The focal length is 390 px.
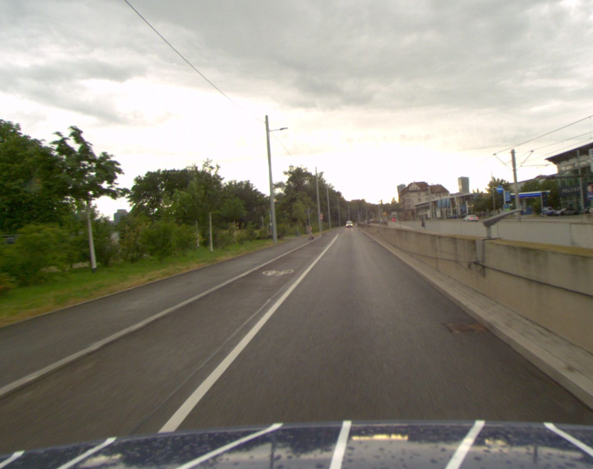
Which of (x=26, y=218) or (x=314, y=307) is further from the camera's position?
(x=26, y=218)

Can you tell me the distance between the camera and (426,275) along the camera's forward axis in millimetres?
10282

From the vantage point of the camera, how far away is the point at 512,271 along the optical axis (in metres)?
5.14

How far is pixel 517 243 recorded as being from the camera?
25.8 metres

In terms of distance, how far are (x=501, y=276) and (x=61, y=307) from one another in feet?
29.1

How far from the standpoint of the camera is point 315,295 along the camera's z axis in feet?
30.1

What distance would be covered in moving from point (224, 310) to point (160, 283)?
5.16 metres

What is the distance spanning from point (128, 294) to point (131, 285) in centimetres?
154

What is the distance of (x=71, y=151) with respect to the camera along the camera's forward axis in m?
15.8

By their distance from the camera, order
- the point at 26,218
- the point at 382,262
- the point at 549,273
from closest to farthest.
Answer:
the point at 549,273 < the point at 382,262 < the point at 26,218

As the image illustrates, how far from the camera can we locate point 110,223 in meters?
20.9

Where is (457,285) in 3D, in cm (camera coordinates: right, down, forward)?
(356, 112, 822)

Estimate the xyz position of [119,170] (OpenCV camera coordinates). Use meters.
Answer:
(-6.22, -2.32, 15.25)

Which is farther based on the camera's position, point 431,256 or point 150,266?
point 150,266

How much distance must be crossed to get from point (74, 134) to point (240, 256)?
8910 mm

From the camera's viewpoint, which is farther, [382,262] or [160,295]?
[382,262]

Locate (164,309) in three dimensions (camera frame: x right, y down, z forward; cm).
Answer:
(-260, 153, 857)

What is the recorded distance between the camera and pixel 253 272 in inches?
551

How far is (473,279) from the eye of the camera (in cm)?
705

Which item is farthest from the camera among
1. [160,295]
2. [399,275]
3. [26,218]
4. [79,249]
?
[26,218]

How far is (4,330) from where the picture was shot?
7539 millimetres

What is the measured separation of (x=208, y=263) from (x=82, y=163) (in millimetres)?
6101

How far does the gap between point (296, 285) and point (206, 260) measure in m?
9.27
